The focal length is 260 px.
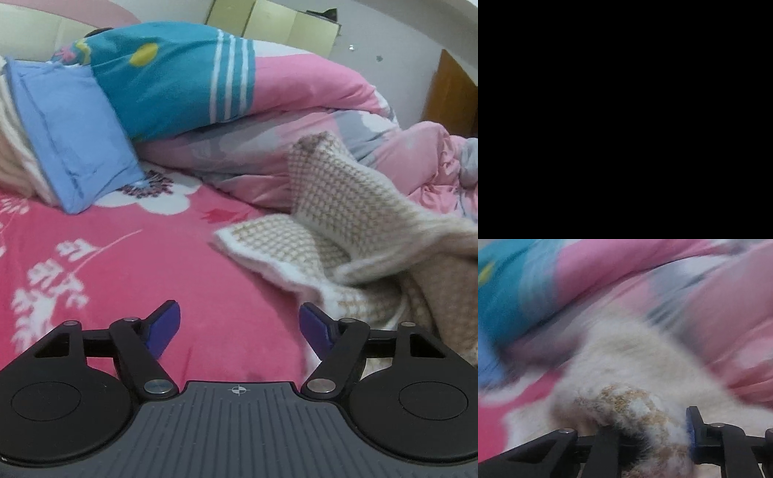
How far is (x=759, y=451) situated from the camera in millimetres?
79

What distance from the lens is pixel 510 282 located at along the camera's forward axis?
581mm

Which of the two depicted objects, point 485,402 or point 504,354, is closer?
point 485,402

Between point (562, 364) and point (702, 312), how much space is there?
322 millimetres

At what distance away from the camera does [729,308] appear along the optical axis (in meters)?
0.48

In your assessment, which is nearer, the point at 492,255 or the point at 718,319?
the point at 718,319

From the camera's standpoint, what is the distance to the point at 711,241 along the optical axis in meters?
0.60

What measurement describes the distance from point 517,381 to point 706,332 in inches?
16.19

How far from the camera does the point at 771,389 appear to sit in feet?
1.36

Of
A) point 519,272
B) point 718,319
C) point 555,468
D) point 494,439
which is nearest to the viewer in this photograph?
point 555,468

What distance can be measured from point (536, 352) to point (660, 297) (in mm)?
313

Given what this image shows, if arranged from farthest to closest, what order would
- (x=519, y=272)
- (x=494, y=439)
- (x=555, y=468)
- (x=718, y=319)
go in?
(x=519, y=272), (x=718, y=319), (x=494, y=439), (x=555, y=468)

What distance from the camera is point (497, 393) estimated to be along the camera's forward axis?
526mm

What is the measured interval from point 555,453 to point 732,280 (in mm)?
501

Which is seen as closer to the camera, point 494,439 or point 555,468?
point 555,468

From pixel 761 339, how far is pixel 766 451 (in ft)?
1.52

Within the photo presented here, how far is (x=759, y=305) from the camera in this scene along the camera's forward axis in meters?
0.48

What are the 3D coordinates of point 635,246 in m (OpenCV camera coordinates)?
(0.015, -0.244, 0.554)

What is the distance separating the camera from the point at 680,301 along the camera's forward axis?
1.671 feet

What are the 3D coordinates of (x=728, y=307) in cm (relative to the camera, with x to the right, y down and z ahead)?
(19.1, -9.6, 47.6)

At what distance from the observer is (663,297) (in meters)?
0.53

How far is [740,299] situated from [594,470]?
0.49 metres

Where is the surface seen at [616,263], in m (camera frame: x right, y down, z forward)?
(-0.024, -0.198, 0.547)
